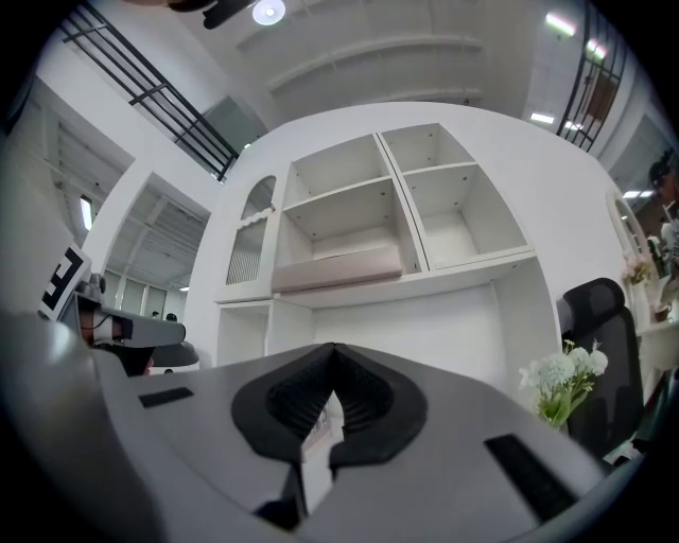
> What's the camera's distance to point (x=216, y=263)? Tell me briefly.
Roughly 104.9cm from the viewpoint.
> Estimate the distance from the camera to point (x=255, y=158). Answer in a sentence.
It's 159.2cm away.
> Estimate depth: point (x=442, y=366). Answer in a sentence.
The camera is 43.1cm from point (x=442, y=366).
